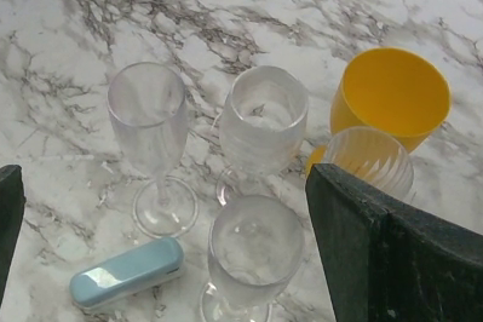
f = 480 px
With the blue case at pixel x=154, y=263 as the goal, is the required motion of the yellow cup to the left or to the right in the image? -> left
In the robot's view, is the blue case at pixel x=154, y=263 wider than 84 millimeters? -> no
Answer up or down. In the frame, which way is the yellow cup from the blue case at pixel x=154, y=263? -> up
